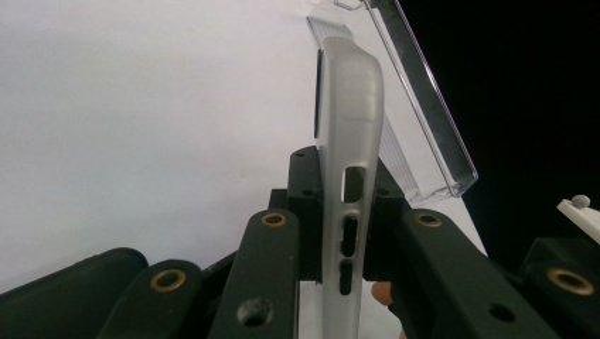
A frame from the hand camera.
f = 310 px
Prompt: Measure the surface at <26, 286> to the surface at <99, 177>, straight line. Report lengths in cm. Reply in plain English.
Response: It's about 5.7 cm.

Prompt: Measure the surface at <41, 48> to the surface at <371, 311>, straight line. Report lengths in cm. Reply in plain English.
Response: It's about 29.1 cm.

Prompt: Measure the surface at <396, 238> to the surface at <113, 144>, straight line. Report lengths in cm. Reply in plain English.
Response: It's about 16.0 cm.

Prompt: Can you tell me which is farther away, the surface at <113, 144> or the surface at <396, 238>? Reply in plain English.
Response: That's the surface at <113, 144>.

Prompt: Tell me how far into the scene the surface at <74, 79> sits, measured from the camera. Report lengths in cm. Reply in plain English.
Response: 16.7 cm.

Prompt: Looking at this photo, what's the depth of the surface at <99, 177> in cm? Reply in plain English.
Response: About 15.9 cm.

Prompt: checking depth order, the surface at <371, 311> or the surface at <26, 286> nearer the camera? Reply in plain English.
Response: Should be the surface at <26, 286>.

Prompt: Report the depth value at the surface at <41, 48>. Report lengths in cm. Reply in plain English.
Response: Maybe 16.1 cm.

